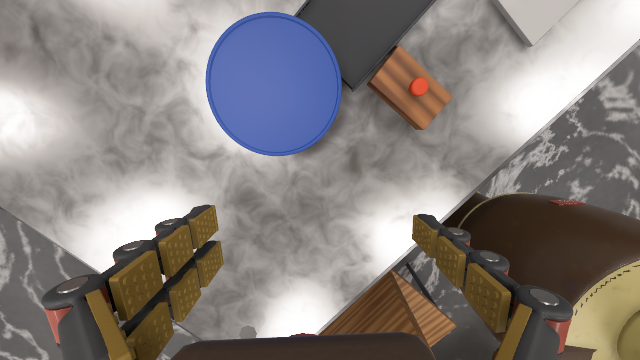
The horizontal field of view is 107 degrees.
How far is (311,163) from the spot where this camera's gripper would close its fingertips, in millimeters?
319

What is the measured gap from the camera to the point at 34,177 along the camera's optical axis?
18.65 inches

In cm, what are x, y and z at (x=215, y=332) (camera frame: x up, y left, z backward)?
(-36.4, 24.9, -56.9)

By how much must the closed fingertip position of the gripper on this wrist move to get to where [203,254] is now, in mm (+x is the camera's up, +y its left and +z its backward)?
(-11, 69, 19)

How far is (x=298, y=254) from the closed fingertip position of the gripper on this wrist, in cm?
38.4

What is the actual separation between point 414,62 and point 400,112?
8.3cm

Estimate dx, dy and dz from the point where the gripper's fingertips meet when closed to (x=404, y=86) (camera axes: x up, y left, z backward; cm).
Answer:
(19.6, -14.8, -24.5)

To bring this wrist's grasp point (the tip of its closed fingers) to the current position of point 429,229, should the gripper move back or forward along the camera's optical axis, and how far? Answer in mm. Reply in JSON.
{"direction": "back", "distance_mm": 25}

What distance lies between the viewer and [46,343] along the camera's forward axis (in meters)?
1.676

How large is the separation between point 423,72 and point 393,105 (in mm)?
70

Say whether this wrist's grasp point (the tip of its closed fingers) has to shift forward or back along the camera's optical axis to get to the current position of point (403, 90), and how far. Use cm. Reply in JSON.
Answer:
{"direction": "forward", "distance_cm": 24.6}

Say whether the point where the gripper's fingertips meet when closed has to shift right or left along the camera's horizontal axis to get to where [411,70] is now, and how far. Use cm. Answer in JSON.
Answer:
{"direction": "right", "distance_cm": 15.8}

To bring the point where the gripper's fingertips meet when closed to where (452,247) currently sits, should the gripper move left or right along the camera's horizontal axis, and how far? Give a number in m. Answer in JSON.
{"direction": "right", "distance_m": 0.069}

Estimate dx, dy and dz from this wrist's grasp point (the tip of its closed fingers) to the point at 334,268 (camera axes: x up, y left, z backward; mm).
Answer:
(-163, -35, -369)

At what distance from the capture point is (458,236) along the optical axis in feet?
0.421

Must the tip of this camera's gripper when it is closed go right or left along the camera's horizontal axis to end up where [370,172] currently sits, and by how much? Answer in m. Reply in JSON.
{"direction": "right", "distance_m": 0.105}

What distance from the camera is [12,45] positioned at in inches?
16.47

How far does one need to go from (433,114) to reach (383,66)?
0.122m

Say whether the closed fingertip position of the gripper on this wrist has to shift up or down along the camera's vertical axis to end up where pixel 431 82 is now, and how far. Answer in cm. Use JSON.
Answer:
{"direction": "up", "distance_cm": 20.2}

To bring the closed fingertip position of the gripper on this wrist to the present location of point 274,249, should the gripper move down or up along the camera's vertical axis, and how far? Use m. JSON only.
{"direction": "down", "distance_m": 0.117}
